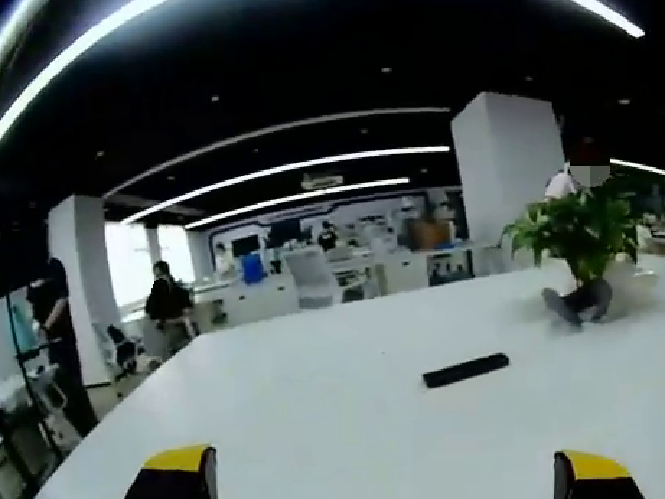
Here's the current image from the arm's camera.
Between the spot at pixel (450, 273) and the white pillar located at (508, 168), which is at greater depth?
The spot at pixel (450, 273)
What's the distance from my viewpoint to the big white table located at (345, 434), in centimeters?
34 cm
farther from camera: the spot at pixel (237, 297) or the slim black remote control located at (466, 371)?
The spot at pixel (237, 297)
Which would the camera see as farther away: the spot at pixel (234, 209) or the spot at pixel (351, 118)?
The spot at pixel (234, 209)
From where this photo was taken, how far away is the spot at pixel (525, 166), in centimeters?
259 cm
How far into the scene is the spot at pixel (349, 188), counting from the camera, in centimeters?
500 cm
What distance separates the spot at pixel (397, 192) from the camera, in centimeters?
482 cm
